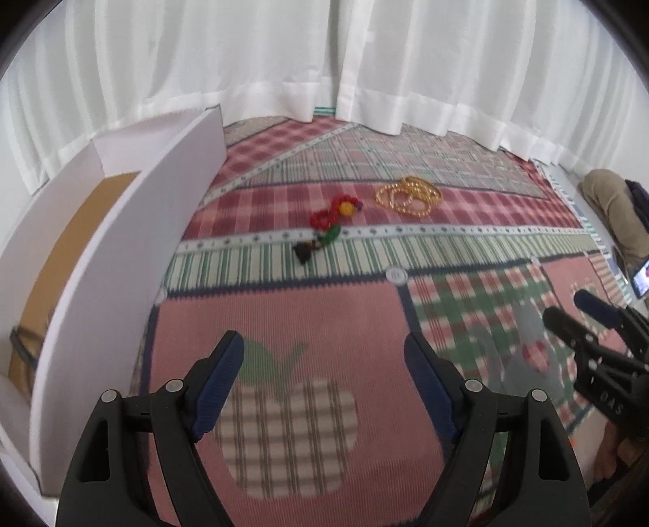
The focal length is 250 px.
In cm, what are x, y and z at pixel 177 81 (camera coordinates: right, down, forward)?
(-32.5, -42.0, 37.3)

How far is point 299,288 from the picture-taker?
234 millimetres

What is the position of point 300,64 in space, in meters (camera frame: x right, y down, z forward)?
(-0.043, -0.407, 0.377)

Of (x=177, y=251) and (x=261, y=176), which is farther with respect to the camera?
(x=261, y=176)

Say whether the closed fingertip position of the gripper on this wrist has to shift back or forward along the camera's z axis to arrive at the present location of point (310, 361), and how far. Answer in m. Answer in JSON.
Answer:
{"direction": "forward", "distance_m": 0.062}

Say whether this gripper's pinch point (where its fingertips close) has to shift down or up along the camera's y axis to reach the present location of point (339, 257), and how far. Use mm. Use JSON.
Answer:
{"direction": "up", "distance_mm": 46}

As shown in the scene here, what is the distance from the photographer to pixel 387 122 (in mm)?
435

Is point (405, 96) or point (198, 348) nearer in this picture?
point (198, 348)

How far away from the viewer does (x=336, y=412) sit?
16.8 cm

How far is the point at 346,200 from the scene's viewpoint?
1.011 feet

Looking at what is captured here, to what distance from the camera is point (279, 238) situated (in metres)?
0.270

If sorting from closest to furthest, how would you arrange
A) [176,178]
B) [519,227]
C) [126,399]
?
[126,399], [176,178], [519,227]

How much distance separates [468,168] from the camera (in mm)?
413

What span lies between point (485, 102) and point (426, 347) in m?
0.680

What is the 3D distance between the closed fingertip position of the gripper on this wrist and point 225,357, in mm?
56

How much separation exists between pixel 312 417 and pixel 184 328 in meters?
0.136

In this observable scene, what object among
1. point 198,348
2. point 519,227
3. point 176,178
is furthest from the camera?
point 519,227

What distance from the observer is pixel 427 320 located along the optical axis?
0.219 metres

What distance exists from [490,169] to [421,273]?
389mm

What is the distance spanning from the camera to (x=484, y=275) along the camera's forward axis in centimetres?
25.5

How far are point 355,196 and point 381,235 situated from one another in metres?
0.077

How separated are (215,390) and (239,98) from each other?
56.7 centimetres

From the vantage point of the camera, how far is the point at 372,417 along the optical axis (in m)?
0.166

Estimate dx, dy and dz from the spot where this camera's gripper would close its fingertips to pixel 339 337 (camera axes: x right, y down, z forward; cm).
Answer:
(1.5, 2.4, 7.5)

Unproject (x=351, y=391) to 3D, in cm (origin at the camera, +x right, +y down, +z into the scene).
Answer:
(2.3, 9.7, 17.9)

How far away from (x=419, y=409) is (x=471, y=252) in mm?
203

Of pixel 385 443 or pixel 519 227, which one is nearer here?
pixel 385 443
